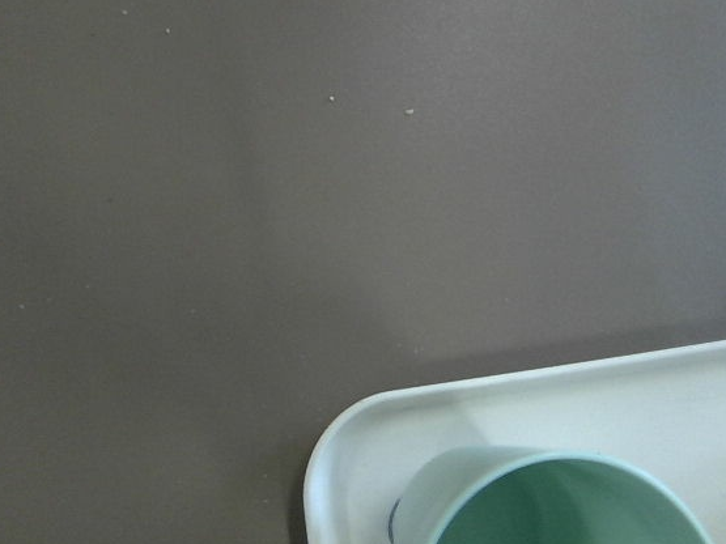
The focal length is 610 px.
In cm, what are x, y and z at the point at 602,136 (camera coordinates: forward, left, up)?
(25.4, -10.0, 5.6)

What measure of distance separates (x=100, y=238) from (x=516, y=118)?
6.62 inches

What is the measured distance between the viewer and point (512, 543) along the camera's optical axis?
0.721 ft

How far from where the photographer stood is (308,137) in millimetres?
235

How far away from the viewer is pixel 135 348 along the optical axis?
21.8 cm

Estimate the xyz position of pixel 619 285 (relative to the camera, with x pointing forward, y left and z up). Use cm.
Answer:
(24.8, -10.4, -0.6)

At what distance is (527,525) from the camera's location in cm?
21.8

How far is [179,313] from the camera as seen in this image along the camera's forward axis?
0.727 ft

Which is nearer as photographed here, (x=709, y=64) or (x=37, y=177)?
(x=37, y=177)

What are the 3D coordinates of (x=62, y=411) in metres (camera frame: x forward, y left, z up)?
(0.212, 0.105, -0.049)

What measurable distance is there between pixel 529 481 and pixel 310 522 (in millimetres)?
78

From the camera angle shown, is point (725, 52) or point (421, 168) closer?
point (421, 168)

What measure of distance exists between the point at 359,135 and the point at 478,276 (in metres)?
0.073

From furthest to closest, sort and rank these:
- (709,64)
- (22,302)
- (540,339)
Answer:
1. (709,64)
2. (540,339)
3. (22,302)

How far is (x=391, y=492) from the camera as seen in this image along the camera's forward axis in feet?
0.735

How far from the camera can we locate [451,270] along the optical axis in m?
0.238

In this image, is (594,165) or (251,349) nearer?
(251,349)

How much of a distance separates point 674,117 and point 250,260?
0.188 meters

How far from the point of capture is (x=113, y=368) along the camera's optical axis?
216 mm

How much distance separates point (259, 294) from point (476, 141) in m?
0.106

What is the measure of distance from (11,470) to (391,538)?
0.134 metres

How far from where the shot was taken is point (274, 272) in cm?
22.8

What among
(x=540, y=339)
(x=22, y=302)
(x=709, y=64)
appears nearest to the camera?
(x=22, y=302)
